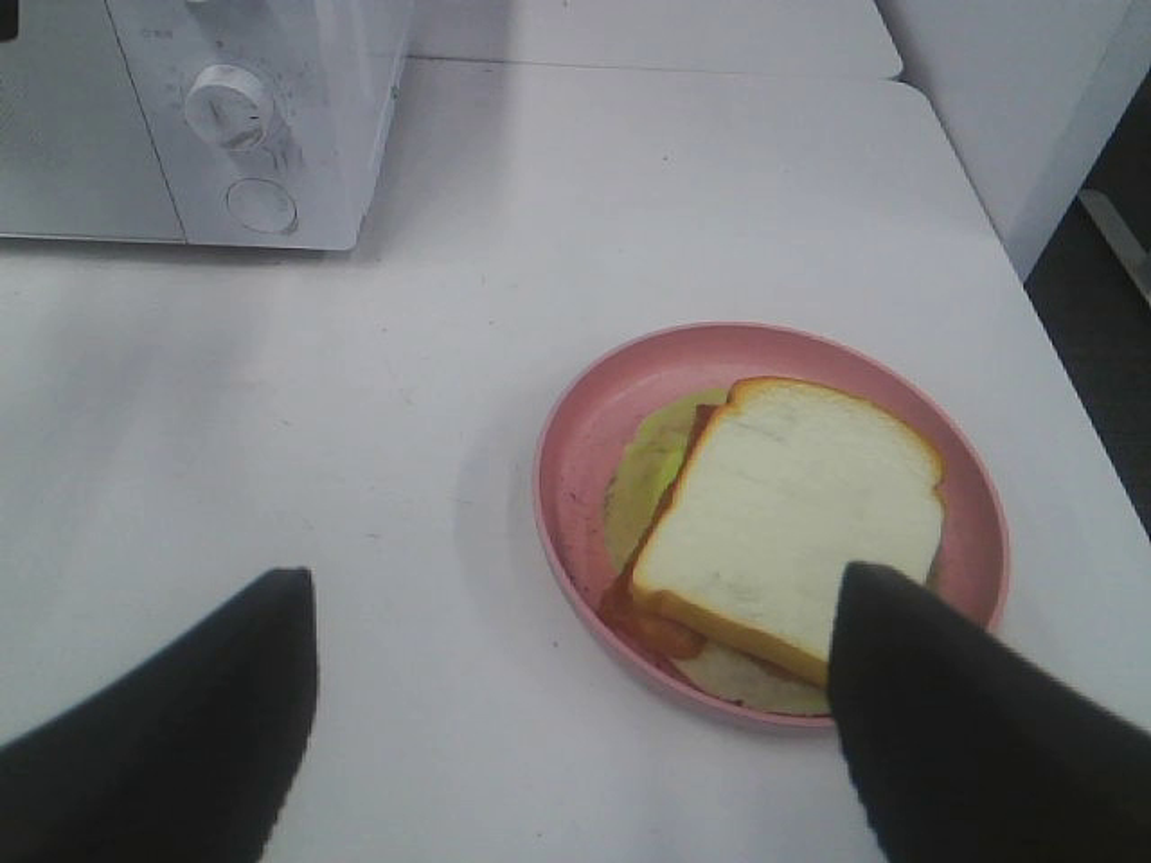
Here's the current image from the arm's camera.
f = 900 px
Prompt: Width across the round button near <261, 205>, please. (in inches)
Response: 1.4 inches

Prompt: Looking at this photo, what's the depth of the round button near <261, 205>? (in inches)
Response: 19.1 inches

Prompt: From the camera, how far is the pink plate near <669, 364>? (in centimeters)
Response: 46.1 centimeters

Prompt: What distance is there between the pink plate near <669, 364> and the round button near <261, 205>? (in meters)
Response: 0.235 meters

